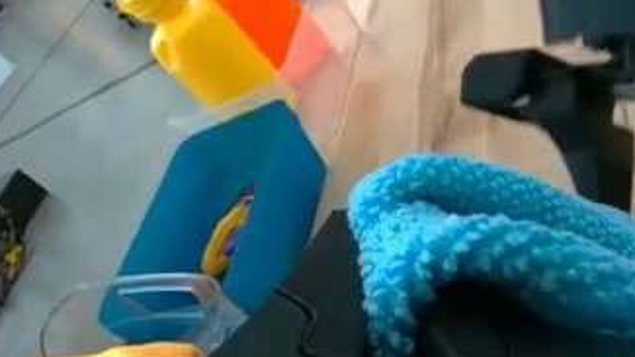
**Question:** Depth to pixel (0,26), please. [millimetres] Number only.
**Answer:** 5053

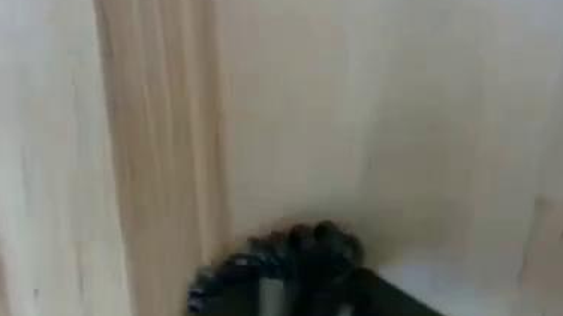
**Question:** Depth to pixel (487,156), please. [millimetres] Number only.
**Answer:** 97

